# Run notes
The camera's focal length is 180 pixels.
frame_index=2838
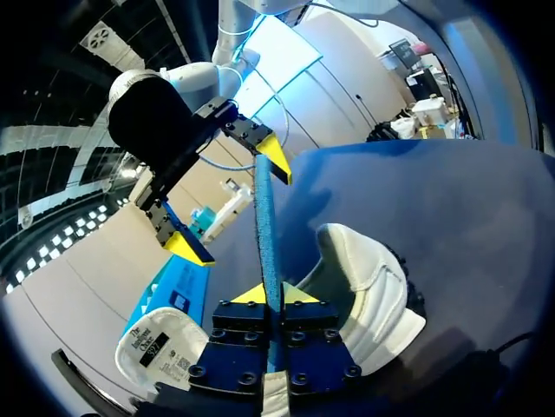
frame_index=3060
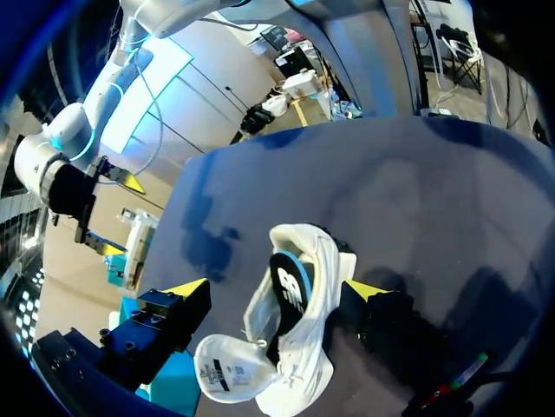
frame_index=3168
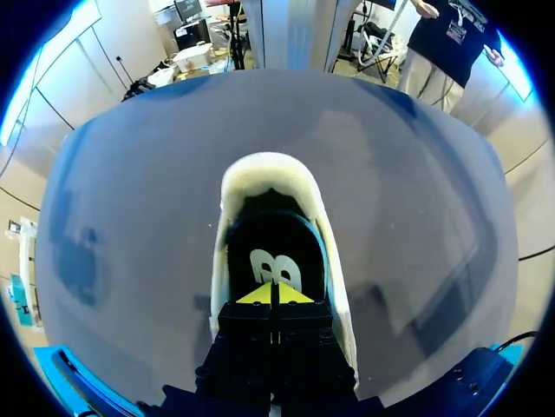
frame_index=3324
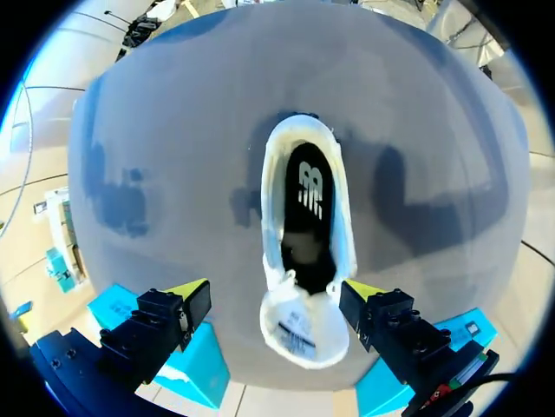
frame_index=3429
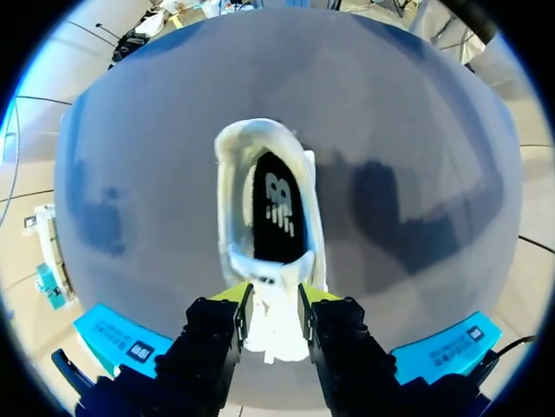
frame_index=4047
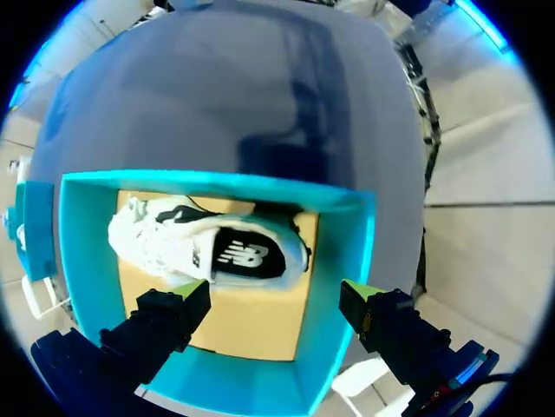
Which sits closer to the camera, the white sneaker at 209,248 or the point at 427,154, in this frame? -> the white sneaker at 209,248
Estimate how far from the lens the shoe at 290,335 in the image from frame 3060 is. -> approx. 13.4 cm
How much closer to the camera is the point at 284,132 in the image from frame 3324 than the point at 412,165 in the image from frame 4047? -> 16.0 cm
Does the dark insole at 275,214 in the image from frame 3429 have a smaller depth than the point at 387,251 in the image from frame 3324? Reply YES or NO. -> YES
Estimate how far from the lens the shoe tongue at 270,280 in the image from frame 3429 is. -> approx. 11.5 cm
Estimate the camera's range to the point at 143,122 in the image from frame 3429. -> approx. 21.3 cm
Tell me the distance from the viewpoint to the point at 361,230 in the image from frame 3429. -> approx. 21.0 cm
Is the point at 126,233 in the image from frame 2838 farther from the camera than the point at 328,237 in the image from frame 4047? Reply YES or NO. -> YES
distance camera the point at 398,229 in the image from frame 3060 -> approx. 21.4 cm
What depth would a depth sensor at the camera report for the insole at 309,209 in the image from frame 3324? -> approx. 19.5 cm
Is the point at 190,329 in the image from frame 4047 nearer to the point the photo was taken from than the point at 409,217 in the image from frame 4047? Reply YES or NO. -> YES
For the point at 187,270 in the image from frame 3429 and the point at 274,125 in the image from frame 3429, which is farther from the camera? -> the point at 187,270 in the image from frame 3429
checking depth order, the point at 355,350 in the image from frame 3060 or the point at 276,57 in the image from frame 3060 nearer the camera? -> the point at 355,350 in the image from frame 3060
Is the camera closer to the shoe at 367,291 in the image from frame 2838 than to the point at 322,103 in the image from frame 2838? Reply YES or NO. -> YES
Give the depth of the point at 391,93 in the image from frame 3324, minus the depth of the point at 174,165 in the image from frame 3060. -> -163.7 cm
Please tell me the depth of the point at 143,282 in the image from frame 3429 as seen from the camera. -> approx. 25.8 cm
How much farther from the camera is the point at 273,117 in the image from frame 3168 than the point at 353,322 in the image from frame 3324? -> 14.9 cm
